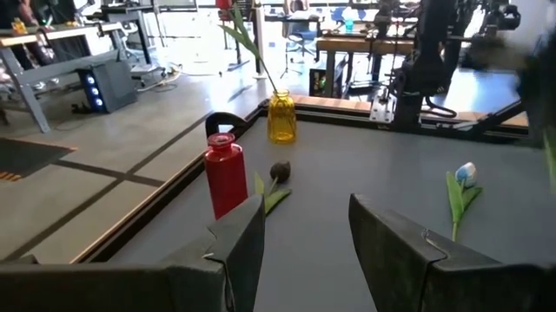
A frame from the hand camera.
(1) Need depth of point (526, 230) from the camera. Reply in plain English.
Solution: Seen from the camera, point (526, 230) lies at a depth of 386 mm.
(2) need distance point (24, 28) to point (122, 59)
Reply in plain English.
Solution: The vector from point (24, 28) to point (122, 59) has a length of 829 mm.
(3) What's the camera's distance to point (491, 188)? Reply in plain English.
Solution: From the lens, point (491, 188) is about 467 mm away.
(4) I'm checking: point (373, 287) further than 55 mm from the camera? Reply YES or NO.
Solution: YES.
